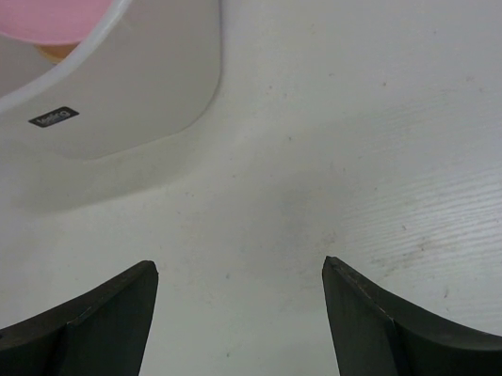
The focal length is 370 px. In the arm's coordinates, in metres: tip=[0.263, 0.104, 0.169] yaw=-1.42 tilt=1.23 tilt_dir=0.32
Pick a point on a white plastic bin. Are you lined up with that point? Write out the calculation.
White plastic bin: pixel (140, 79)
Going straight down, the gripper lands at: (331, 301)
Gap right in the image ≈ -0.111 m
Gap up in the image ≈ 0.166 m
Image right, in the arm's axes = (cos(yaw), sin(yaw)) = (cos(-1.42), sin(-1.42)) = (0.150, -0.989)
Image up, in the arm's axes = (-sin(yaw), cos(yaw)) = (0.989, 0.150)
Move = gap right × image right + gap up × image up = -0.111 × (0.150, -0.989) + 0.166 × (0.989, 0.150) = (0.148, 0.135) m
Goal = tip + move = (0.263, 0.104) + (0.148, 0.135) = (0.411, 0.239) m
Distance to move = √(0.148² + 0.135²) = 0.200 m
Lined up (within 0.02 m)? 0.200 ≥ 0.02, so no
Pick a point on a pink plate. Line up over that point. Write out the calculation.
Pink plate: pixel (21, 21)
Going straight down, the gripper lands at: (331, 301)
Gap right in the image ≈ -0.202 m
Gap up in the image ≈ 0.222 m
Image right, in the arm's axes = (cos(yaw), sin(yaw)) = (cos(-1.42), sin(-1.42)) = (0.150, -0.989)
Image up, in the arm's axes = (-sin(yaw), cos(yaw)) = (0.989, 0.150)
Move = gap right × image right + gap up × image up = -0.202 × (0.150, -0.989) + 0.222 × (0.989, 0.150) = (0.189, 0.233) m
Goal = tip + move = (0.263, 0.104) + (0.189, 0.233) = (0.452, 0.337) m
Distance to move = √(0.189² + 0.233²) = 0.300 m
Lined up to begin with (within 0.02 m)? 0.300 ≥ 0.02, so no
